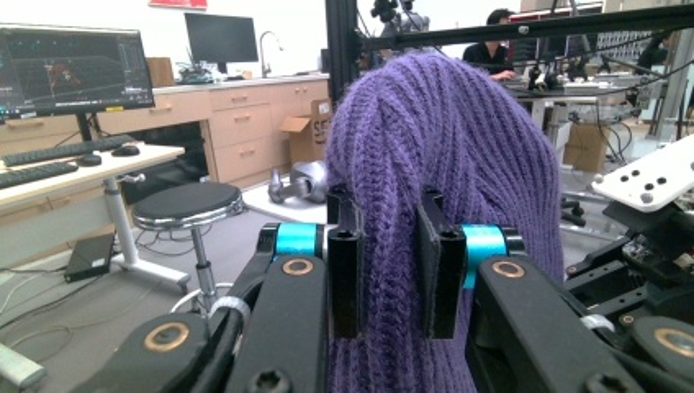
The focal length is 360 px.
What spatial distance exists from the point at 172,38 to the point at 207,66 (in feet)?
1.164

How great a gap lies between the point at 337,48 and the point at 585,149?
8.657 feet

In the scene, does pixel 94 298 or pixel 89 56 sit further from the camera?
pixel 94 298

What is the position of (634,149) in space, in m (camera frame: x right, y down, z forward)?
(2.339, -0.379, 2.872)

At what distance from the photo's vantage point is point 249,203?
8.253ft

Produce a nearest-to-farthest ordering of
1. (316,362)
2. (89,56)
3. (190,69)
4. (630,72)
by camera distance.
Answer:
1. (316,362)
2. (89,56)
3. (630,72)
4. (190,69)

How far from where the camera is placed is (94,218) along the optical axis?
157.3 centimetres

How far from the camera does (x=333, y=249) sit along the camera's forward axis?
0.082 metres

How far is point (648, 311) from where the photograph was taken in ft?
0.671

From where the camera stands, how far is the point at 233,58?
3.022 metres

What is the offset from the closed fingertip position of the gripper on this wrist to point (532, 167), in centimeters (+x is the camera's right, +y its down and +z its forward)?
(6.2, -1.8, 2.3)

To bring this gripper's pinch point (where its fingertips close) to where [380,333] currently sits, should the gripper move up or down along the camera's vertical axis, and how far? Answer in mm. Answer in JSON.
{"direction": "down", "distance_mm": 27}

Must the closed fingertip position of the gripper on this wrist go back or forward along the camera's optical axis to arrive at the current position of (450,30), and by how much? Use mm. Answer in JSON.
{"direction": "forward", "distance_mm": 897}

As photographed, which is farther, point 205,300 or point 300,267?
point 205,300

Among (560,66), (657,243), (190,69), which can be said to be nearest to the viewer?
(657,243)

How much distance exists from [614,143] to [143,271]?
354.9 cm

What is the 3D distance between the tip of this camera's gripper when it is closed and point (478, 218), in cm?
3.5

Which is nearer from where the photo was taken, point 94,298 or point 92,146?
point 92,146

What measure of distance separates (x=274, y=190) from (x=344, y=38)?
144.5cm

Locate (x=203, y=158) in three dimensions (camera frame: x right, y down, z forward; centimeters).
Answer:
(-107.8, -28.7, 266.2)

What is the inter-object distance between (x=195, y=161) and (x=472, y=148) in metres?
2.751

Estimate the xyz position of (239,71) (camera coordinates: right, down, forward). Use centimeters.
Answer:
(-94.5, -109.7, 311.0)

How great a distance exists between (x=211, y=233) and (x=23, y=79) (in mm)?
1156

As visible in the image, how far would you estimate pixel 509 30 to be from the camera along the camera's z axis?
902 millimetres

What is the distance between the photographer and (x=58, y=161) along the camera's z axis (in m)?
1.309

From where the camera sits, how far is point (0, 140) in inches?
69.33

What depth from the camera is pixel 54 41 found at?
1338 mm
